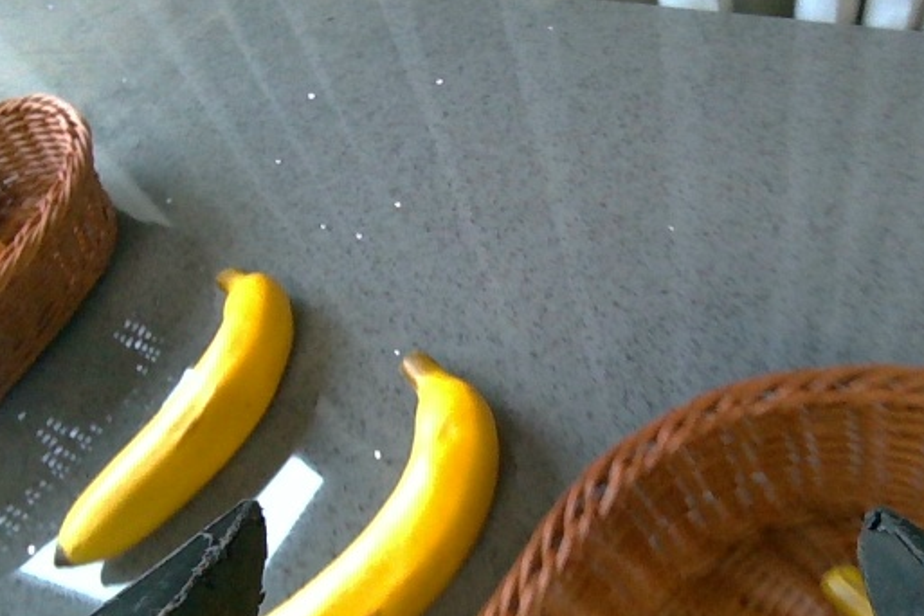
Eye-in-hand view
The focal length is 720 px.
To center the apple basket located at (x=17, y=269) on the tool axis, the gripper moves 28.8 cm left and 8.6 cm down.
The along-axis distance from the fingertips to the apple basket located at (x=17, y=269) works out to 30.2 cm.
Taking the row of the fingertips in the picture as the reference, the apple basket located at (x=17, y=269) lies above it.
